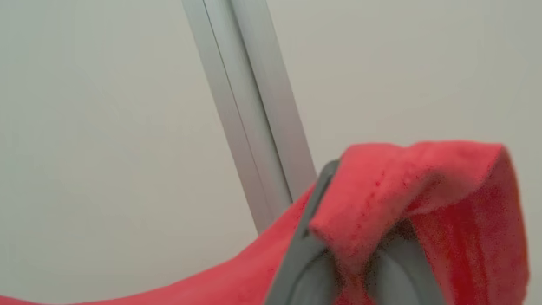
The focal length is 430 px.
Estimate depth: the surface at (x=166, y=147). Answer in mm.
~439 mm
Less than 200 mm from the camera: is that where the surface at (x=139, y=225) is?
no
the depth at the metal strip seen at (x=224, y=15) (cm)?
~42 cm
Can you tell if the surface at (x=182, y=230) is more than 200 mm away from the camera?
yes
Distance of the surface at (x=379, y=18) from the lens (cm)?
~35 cm
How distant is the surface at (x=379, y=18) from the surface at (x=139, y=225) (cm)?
~31 cm
